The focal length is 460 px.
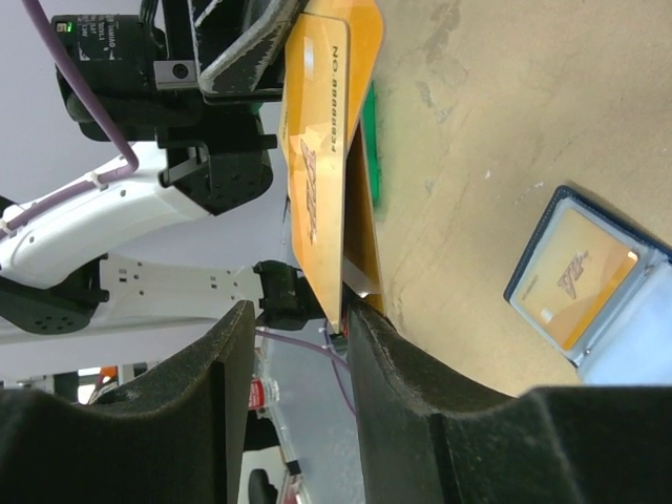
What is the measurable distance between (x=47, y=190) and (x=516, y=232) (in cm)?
69.6

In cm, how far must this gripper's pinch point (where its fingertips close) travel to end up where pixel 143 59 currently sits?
17.4

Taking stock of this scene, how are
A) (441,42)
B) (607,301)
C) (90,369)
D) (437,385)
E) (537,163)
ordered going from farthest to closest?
(90,369) > (441,42) > (537,163) > (607,301) > (437,385)

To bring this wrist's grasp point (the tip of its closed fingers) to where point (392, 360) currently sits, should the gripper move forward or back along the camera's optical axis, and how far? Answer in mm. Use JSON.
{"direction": "back", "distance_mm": 57}

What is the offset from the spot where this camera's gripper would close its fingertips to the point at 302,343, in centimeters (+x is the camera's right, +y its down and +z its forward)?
(-5.1, 15.4, 69.8)

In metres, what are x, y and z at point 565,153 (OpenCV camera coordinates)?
(0.158, -0.068, 0.325)

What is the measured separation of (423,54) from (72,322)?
0.437 meters

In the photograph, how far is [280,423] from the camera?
109.0 centimetres

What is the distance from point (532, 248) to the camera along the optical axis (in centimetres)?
34.5

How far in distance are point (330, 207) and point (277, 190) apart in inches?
30.05

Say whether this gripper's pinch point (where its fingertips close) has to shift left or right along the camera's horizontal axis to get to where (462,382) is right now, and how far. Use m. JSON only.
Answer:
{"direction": "right", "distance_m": 0.034}

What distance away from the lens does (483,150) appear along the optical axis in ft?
1.308

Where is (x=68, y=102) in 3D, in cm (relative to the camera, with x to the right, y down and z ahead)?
(-14.4, -8.1, 23.6)

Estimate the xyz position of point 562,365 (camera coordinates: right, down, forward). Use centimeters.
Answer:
(16.3, 8.3, 33.8)

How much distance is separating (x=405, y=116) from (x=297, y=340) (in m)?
0.507

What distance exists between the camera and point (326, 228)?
0.128m

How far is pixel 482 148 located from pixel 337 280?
31.4 centimetres

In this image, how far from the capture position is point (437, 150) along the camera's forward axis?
0.456 m

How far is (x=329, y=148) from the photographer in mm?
117

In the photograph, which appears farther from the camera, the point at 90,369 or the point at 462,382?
the point at 90,369

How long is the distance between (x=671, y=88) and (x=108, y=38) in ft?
0.998

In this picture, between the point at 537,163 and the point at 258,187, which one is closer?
the point at 258,187

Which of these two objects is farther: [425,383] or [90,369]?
[90,369]

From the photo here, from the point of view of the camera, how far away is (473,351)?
0.426 meters

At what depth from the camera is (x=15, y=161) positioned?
0.662 metres

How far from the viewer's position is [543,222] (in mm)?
336

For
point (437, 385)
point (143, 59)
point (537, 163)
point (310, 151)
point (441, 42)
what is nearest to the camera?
point (437, 385)
